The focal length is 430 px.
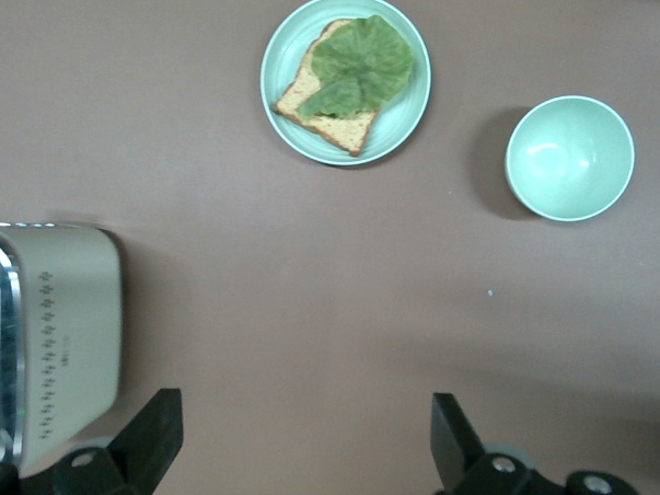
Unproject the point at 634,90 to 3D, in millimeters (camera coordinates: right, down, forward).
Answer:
(357, -184, 494)

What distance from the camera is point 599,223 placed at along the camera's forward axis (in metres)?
0.505

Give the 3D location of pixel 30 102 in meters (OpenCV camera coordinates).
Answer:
(-0.386, -0.186, 0.548)

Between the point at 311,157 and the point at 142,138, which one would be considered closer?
the point at 311,157

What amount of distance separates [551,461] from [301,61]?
0.582 m

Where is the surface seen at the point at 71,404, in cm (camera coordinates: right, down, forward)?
(-27.9, 17.0, 45.4)

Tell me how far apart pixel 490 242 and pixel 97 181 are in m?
0.503

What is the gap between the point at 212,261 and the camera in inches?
21.39

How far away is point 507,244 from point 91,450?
1.625 feet

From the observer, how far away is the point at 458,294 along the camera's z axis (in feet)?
1.713

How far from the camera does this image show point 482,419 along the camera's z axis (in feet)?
1.734

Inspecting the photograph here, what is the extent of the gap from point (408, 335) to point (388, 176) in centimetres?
19.9

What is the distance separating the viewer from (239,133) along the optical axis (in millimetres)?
531

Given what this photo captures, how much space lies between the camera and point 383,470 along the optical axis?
54.2cm

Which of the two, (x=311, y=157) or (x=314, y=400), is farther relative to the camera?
(x=314, y=400)

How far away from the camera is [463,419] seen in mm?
129

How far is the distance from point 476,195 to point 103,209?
473 millimetres

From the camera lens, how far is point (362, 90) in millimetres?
487

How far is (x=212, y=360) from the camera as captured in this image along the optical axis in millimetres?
551

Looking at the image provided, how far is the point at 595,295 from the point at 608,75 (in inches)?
10.28
